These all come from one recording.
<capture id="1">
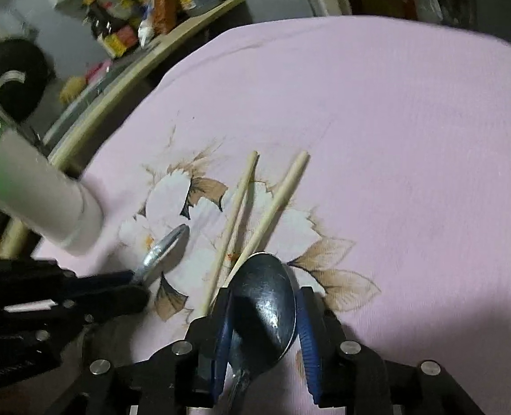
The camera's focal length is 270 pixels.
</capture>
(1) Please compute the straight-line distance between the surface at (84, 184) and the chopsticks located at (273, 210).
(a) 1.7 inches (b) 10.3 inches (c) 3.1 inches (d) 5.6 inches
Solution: (b)
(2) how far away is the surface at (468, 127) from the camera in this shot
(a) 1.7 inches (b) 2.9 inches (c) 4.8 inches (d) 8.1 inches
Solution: (c)
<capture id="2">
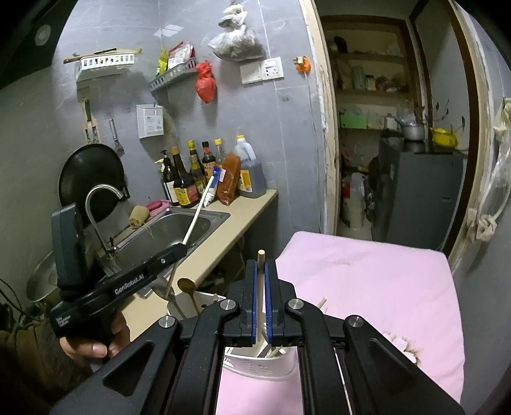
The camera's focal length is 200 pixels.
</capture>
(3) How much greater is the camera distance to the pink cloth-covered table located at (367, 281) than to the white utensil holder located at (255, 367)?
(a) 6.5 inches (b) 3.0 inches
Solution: (a)
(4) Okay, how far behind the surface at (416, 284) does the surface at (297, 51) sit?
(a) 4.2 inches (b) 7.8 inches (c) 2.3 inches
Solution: (b)
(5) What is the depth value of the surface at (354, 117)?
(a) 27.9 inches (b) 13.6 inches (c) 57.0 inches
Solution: (c)
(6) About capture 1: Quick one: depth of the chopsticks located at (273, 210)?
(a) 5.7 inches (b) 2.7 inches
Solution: (a)
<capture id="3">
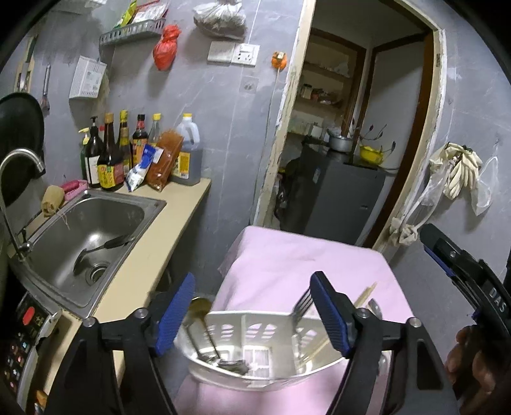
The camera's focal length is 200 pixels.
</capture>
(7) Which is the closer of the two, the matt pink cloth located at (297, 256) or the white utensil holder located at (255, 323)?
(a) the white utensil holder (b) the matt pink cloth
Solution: (a)
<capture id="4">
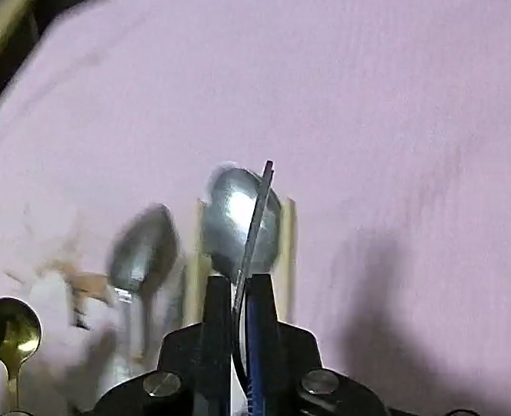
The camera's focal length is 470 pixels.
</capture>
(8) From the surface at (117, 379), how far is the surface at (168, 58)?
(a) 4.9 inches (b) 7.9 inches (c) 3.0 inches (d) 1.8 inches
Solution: (b)
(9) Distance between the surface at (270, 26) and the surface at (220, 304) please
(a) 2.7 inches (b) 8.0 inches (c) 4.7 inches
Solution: (b)
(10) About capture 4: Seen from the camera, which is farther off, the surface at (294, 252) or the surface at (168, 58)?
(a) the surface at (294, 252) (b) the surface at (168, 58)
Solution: (b)
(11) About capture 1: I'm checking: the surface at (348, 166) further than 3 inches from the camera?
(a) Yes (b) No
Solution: (a)
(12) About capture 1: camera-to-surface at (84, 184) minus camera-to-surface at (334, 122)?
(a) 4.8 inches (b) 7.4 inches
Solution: (a)
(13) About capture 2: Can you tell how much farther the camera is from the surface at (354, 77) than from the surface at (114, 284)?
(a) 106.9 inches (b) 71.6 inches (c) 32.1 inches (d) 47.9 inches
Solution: (d)
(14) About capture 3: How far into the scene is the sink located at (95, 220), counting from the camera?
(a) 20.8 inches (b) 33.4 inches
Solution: (a)
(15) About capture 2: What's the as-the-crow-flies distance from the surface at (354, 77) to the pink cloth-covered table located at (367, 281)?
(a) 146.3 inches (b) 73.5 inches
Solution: (b)
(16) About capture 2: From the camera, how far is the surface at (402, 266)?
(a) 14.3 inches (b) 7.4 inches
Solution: (a)
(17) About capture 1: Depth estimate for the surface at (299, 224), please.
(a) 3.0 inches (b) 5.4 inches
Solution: (b)
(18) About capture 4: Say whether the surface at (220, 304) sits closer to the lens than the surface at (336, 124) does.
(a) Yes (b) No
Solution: (a)
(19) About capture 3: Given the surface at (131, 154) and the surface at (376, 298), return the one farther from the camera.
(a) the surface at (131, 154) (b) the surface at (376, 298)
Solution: (a)
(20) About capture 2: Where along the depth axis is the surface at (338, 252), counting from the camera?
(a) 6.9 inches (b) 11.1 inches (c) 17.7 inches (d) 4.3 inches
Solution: (c)
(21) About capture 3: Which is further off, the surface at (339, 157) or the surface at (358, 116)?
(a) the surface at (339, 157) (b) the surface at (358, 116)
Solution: (b)
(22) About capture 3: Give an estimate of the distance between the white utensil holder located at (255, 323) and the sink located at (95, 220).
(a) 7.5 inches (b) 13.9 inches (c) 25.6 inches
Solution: (c)
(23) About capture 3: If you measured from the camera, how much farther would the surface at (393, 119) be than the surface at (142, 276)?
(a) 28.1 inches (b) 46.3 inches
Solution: (a)
